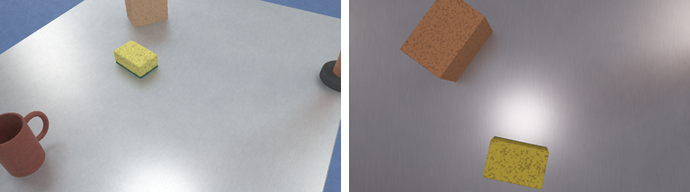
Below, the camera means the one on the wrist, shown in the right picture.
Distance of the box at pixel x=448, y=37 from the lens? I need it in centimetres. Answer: Roughly 38 cm.
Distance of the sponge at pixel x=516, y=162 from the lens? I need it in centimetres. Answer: Roughly 43 cm.
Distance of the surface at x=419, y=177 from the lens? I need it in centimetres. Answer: Roughly 47 cm.
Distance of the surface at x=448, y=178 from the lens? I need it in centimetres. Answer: Roughly 47 cm.
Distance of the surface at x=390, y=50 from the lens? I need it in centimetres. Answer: Roughly 47 cm.
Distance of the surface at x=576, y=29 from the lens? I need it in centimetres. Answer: Roughly 47 cm.
